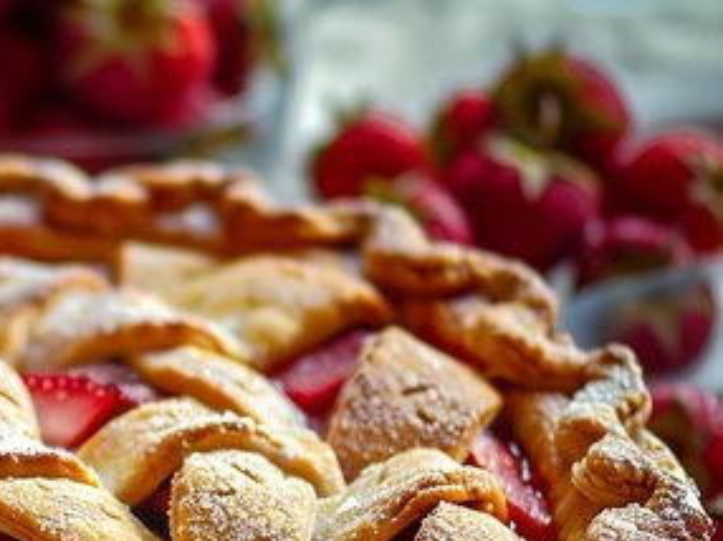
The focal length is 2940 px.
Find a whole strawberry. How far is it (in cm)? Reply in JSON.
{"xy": [524, 200], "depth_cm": 68.3}
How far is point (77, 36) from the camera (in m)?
0.722
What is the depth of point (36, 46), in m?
0.738
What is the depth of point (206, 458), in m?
0.517
